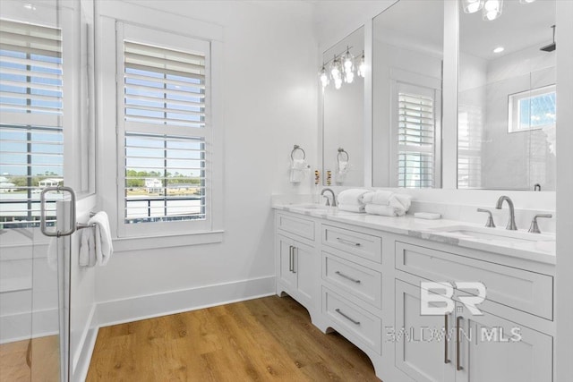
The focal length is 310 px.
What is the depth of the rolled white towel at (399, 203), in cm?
205.7
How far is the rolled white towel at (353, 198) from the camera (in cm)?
231.1
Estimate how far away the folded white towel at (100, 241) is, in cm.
165.9
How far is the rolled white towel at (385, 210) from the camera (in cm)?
204.4
